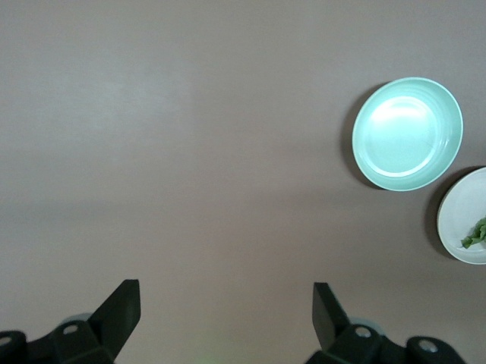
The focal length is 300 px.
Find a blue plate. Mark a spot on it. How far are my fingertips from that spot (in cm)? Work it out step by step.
Where the fingertips would meet: pixel (226, 296), depth ≈ 16.4 cm
Blue plate: pixel (407, 132), depth ≈ 53.2 cm
Ahead = object depth − fingertip depth = 53.2 − 16.4 = 36.8 cm
Right of the fingertips ≈ 30.5 cm
Down from the fingertips ≈ -15.9 cm
Total distance = √(ahead² + right² + down²) = √(36.8² + 30.5² + (-15.9)²) = 50.4 cm
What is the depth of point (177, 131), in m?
0.523
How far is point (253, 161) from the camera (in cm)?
54.1
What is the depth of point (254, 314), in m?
0.612
